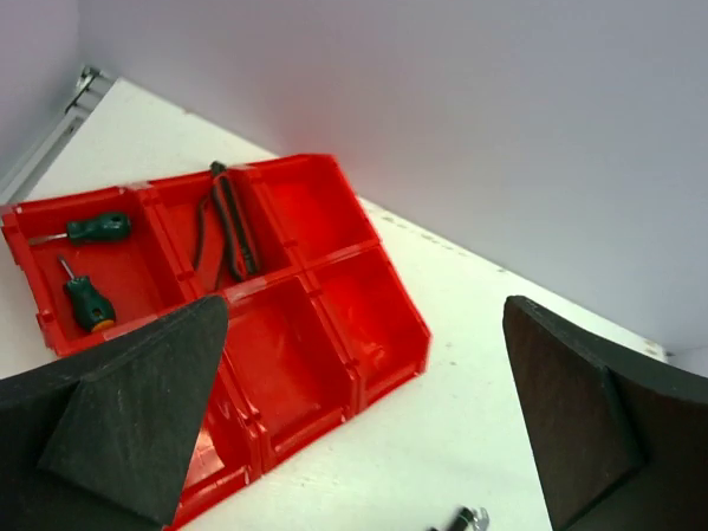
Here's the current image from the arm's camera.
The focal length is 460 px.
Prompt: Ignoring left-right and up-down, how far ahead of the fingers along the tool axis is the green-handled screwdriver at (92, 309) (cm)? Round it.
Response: 15 cm

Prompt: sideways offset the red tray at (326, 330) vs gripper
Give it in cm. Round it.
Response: left: 5 cm

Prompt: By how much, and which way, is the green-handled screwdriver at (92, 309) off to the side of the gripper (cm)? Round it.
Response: left: 27 cm

